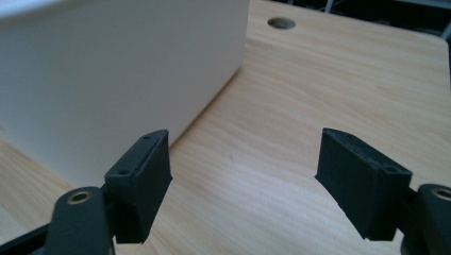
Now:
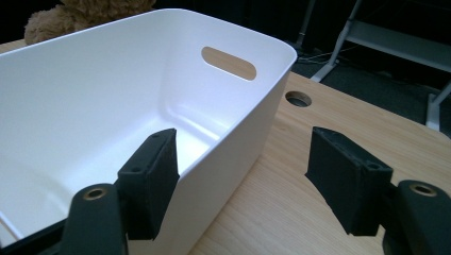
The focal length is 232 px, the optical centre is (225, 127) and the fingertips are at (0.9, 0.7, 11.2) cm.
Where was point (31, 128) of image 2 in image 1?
out of view
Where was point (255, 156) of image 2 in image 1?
[233, 70]
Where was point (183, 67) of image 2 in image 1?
out of view
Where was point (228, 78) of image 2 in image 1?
out of view
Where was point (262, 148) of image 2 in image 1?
[241, 64]
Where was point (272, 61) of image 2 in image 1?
out of view
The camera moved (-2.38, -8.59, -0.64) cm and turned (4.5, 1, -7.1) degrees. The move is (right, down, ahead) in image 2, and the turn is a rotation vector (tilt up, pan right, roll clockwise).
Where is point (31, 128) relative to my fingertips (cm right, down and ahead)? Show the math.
Same point in image 1: out of view, so can't triangulate
Depth by eye ≈ 21.8 cm
Right of the camera ≈ -18.4 cm
Down from the camera ≈ 0.1 cm
Offset = (right, down, depth) − fingertips = (-18.4, 0.1, 21.8) − (0.9, 0.7, 11.2) = (-19.3, -0.6, 10.6) cm
Between the fingers? no
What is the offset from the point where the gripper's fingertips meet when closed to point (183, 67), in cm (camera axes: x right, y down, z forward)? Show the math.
Same point in image 1: out of view, so can't triangulate
Depth by eye ≈ 33.2 cm
Right of the camera = (x − centre x) × depth / focal length = (183 − 225) × 33.2 / 232 = -6.0 cm
Down from the camera = (y − centre y) × depth / focal length = (67 − 127) × 33.2 / 232 = -8.6 cm
Offset = (right, down, depth) − fingertips = (-6.0, -8.6, 33.2) − (0.9, 0.7, 11.2) = (-6.9, -9.3, 22.0) cm
Between the fingers? no
